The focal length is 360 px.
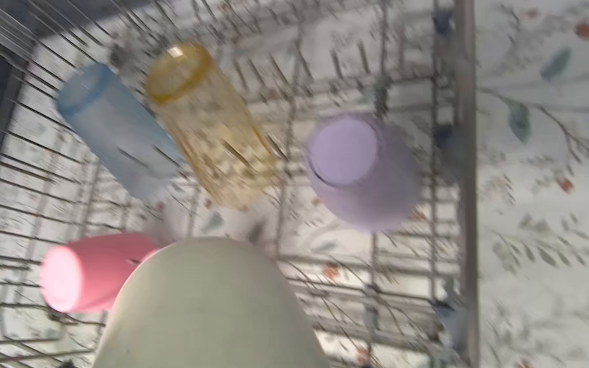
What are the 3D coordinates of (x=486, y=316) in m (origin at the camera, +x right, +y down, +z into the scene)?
(0.147, 0.098, 0.323)

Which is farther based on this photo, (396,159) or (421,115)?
(421,115)

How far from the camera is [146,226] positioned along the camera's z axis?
0.459 m

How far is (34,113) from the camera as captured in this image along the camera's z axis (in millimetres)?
638

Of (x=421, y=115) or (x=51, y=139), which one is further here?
(x=51, y=139)

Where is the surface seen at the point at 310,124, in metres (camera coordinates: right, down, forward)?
(0.014, -0.064, 0.423)

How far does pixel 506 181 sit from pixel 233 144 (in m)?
0.234

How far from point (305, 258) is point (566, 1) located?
1.043ft

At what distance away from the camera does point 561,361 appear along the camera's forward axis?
30.3 centimetres

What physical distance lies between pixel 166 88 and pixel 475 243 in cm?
22.5

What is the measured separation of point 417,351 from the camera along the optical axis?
327 millimetres

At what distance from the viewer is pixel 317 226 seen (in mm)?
385

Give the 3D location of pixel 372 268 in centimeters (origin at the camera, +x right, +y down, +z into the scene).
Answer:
(6.7, 7.3, 35.3)

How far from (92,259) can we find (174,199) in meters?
0.156

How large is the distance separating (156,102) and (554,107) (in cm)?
33.4

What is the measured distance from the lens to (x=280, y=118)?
43.8cm

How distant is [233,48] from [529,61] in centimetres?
32.7

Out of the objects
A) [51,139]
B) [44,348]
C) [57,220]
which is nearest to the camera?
[44,348]

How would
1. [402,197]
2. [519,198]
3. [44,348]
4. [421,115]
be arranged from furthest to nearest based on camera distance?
[44,348] > [421,115] > [519,198] > [402,197]

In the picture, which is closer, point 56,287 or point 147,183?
point 56,287

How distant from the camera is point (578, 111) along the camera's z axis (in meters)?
0.348

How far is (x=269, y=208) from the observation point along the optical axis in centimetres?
40.9

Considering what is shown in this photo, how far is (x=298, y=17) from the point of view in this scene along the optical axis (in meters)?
0.470
